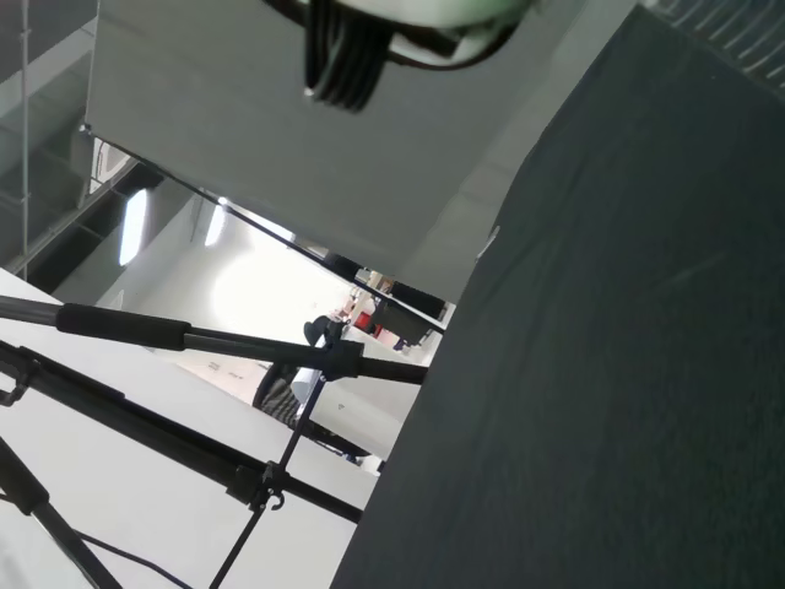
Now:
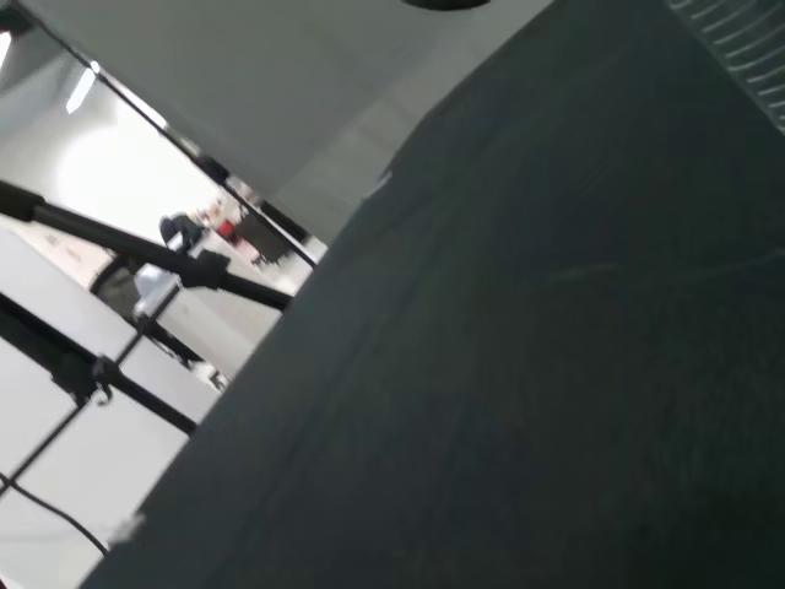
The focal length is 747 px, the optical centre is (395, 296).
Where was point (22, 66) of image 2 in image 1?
[161, 217]
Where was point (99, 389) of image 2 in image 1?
[272, 495]
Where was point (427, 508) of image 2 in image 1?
[583, 547]
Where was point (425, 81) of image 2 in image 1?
[517, 134]
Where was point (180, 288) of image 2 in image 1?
[324, 382]
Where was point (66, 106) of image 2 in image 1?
[205, 242]
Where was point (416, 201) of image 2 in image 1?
[526, 249]
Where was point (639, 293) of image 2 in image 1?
[754, 282]
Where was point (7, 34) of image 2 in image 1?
[144, 191]
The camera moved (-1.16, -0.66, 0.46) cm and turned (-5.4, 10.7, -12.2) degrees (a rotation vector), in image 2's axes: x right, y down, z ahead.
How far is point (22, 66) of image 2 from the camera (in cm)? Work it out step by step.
Match in image 1: (161, 217)
Lens distortion: small
Corrected for the turn = (161, 217) rotated by (5.4, -10.7, 12.2) degrees = (24, 67)
Shift in x = 24 - 22 = 2 px, too small to triangulate
Estimated depth ≈ 610.0 cm
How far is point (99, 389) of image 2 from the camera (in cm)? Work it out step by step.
Match in image 1: (272, 495)
Lens distortion: small
Corrected for the turn = (272, 495) rotated by (5.4, -10.7, 12.2) degrees = (93, 384)
Shift in x = 93 - 99 = -6 px, too small to triangulate
Estimated depth ≈ 80.4 cm
